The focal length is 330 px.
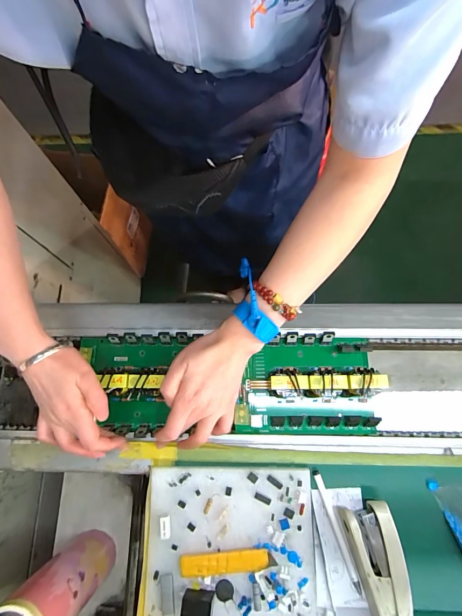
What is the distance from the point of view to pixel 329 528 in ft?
1.226

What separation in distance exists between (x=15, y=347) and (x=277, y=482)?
31.7 centimetres

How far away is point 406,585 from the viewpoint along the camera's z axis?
0.336 meters

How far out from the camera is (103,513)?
1.615ft

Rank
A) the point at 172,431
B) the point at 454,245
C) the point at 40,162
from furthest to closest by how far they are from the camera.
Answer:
1. the point at 454,245
2. the point at 40,162
3. the point at 172,431

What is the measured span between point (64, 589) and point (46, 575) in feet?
0.084

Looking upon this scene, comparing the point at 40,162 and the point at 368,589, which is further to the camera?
the point at 40,162

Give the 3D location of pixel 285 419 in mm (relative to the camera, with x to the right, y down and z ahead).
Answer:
(67, 139, 406)

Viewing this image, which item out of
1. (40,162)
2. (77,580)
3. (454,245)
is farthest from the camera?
(454,245)

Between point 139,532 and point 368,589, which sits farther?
point 139,532

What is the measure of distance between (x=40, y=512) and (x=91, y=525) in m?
0.181

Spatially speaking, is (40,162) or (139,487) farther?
(40,162)

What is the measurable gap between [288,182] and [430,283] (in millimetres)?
1228

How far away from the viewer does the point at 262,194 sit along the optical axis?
0.502 metres

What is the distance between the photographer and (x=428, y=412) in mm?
516

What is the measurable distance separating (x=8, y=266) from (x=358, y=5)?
0.352 m

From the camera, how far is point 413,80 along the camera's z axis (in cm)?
22.0

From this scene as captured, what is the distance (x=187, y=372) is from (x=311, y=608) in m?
0.288

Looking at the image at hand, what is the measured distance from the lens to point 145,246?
125.3cm

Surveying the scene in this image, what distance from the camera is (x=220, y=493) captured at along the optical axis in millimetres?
381

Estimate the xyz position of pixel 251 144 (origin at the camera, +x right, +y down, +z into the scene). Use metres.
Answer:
(0.027, -0.215, 0.431)

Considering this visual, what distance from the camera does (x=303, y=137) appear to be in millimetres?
469

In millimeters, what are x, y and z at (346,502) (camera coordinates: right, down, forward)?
(134, 226, 380)
